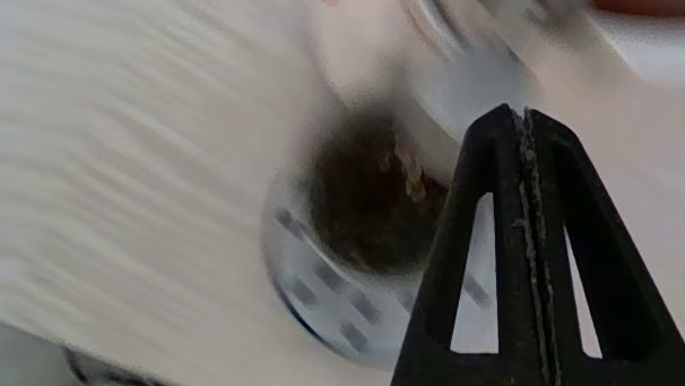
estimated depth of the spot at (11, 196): 421 millimetres
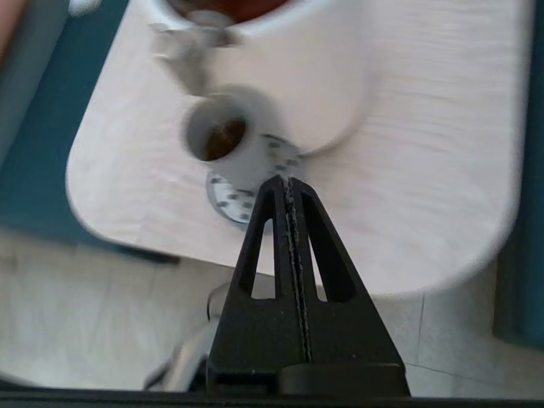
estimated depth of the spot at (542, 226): 702 millimetres
